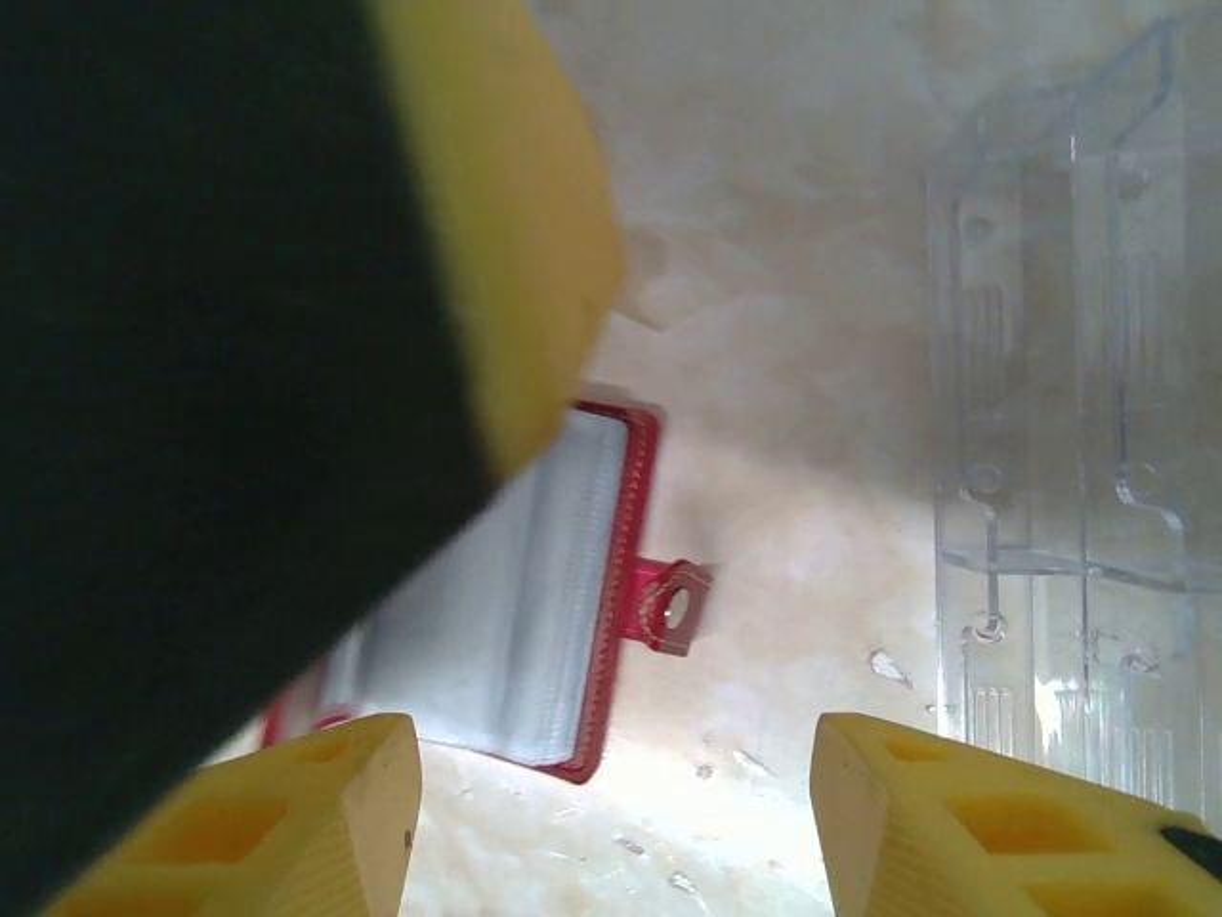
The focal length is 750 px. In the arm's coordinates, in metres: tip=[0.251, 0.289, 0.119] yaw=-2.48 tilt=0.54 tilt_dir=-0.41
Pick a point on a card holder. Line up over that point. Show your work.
Card holder: at (512, 618)
Going straight down, the gripper lands at: (727, 607)
Offset right in the image ≈ -0.059 m
Offset up in the image ≈ -0.005 m
Image right, in the arm's axes = (cos(yaw), sin(yaw)) = (cos(-2.48), sin(-2.48)) = (-0.789, -0.614)
Image up, in the arm's axes = (-sin(yaw), cos(yaw)) = (0.614, -0.789)
Move = offset right × image right + offset up × image up = -0.059 × (-0.789, -0.614) + (-0.005) × (0.614, -0.789) = (0.043, 0.040) m
Goal = tip + move = (0.251, 0.289) + (0.043, 0.040) = (0.294, 0.329) m
Length of the move = √(0.043² + 0.040²) = 0.059 m
Already lined up (within 0.02 m)? 0.059 ≥ 0.02, so no
